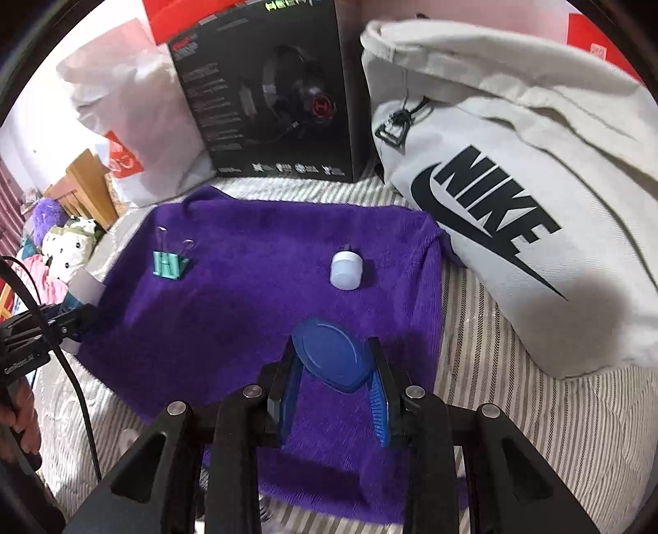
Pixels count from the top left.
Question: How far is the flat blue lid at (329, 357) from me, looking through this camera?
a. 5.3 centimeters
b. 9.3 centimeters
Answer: b

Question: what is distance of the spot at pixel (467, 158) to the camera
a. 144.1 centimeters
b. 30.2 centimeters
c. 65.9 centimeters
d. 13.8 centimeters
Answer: d

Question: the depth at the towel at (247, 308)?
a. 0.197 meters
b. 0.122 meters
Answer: a

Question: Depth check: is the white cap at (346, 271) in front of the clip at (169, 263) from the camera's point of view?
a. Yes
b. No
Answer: a

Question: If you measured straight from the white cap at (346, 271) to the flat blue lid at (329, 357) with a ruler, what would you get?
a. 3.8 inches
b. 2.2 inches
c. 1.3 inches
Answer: a

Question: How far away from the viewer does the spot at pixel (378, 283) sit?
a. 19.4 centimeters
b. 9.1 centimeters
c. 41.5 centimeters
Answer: a

